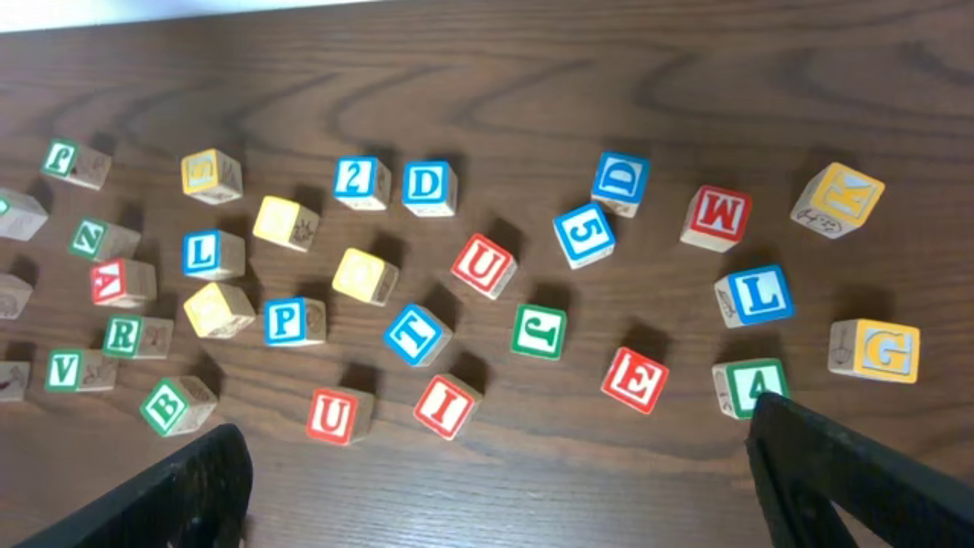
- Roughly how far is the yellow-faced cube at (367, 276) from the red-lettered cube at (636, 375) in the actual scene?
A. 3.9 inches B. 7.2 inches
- B
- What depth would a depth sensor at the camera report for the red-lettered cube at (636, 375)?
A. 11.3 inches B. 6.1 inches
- A
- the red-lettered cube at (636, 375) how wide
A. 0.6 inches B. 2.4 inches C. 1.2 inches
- C
